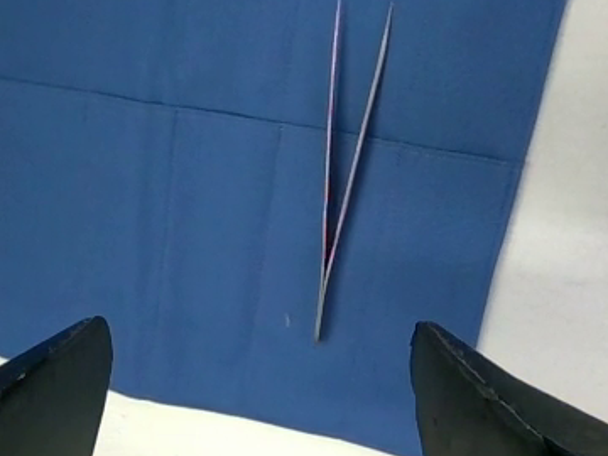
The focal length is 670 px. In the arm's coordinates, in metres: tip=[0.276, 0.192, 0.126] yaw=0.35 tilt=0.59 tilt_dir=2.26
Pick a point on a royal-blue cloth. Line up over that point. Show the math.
Royal-blue cloth: pixel (27, 76)
Spot straight below the gripper: (334, 213)
Gap right in the image ≈ -0.124 m
Gap up in the image ≈ 0.049 m
Image right, in the arm's axes = (cos(yaw), sin(yaw)) = (cos(0.35), sin(0.35)) = (0.939, 0.343)
Image up, in the arm's axes = (-sin(yaw), cos(yaw)) = (-0.343, 0.939)
Move = gap right × image right + gap up × image up = -0.124 × (0.939, 0.343) + 0.049 × (-0.343, 0.939) = (-0.133, 0.003) m
New position = tip + move = (0.276, 0.192) + (-0.133, 0.003) = (0.143, 0.195) m
Length of the move = √((-0.133)² + 0.003²) = 0.133 m
Already lined up (within 0.02 m)? 0.133 ≥ 0.02, so no
